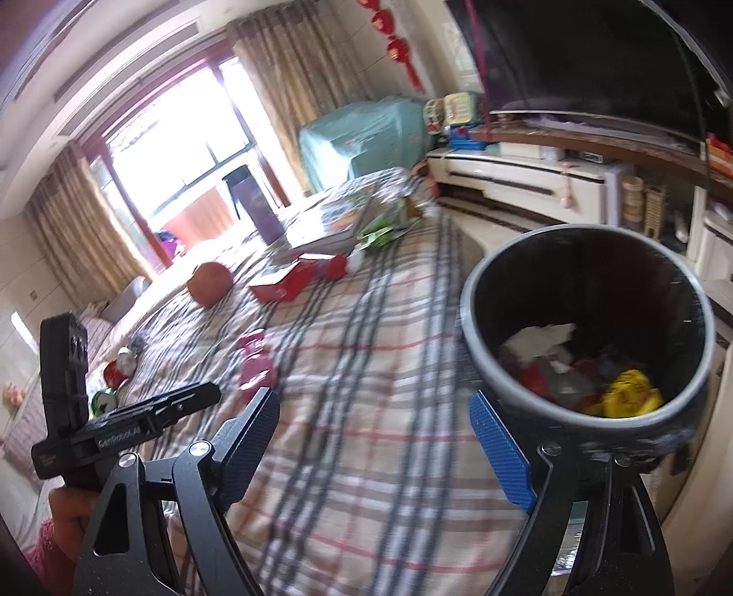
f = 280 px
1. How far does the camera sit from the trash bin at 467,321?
about 180 mm
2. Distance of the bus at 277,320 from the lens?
not in this picture
